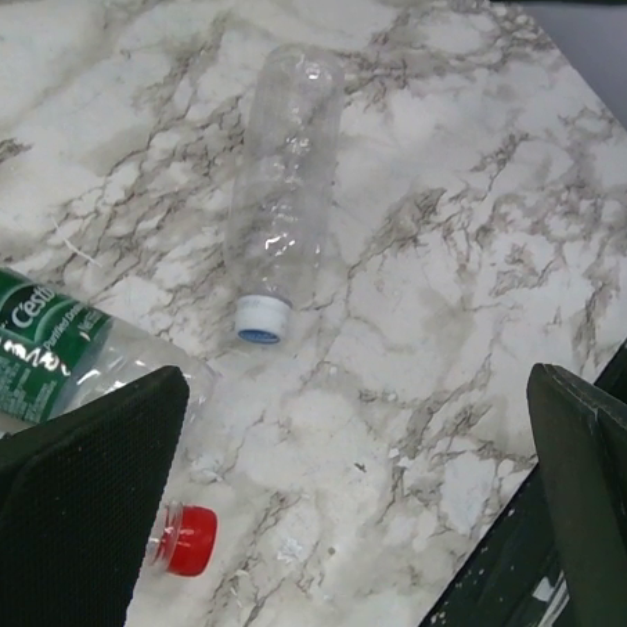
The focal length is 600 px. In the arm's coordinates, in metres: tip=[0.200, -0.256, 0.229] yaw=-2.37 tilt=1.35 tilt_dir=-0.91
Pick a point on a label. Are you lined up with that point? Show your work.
Label: pixel (22, 337)
Spot straight below the gripper: (191, 493)
Offset right in the picture ≈ -0.092 m
Offset up in the picture ≈ 0.055 m
Picture right, in the arm's axes = (cos(yaw), sin(yaw)) = (cos(-2.37), sin(-2.37)) = (-0.717, -0.697)
Picture up, in the arm's axes = (-sin(yaw), cos(yaw)) = (0.697, -0.717)
Move = offset right × picture right + offset up × picture up = -0.092 × (-0.717, -0.697) + 0.055 × (0.697, -0.717) = (0.104, 0.025) m
Target = tip + move = (0.200, -0.256) + (0.104, 0.025) = (0.304, -0.231) m
Length of the move = √(0.104² + 0.025²) = 0.107 m
Lined up (within 0.02 m)? 0.107 ≥ 0.02, so no
